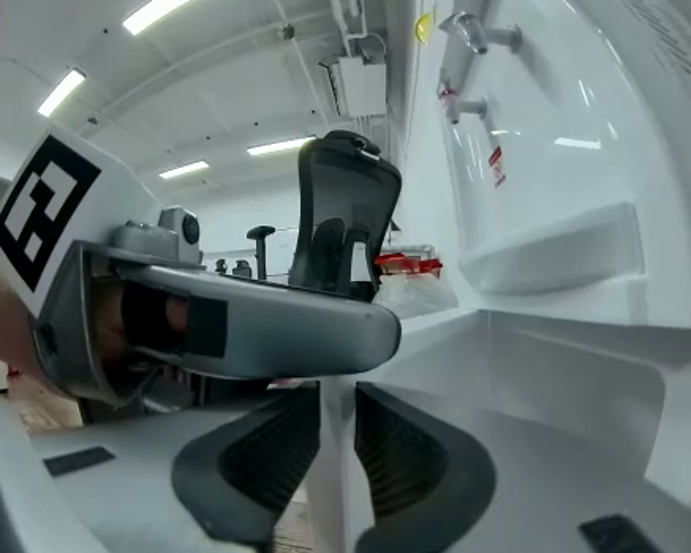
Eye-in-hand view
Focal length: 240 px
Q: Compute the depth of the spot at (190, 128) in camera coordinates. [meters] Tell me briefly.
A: About 3.26 m from the camera.
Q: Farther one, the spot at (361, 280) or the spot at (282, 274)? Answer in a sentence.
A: The spot at (282, 274) is more distant.
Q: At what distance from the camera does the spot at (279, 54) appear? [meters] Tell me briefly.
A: 2.24 m from the camera.
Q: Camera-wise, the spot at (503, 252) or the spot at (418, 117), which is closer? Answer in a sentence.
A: It's the spot at (503, 252).
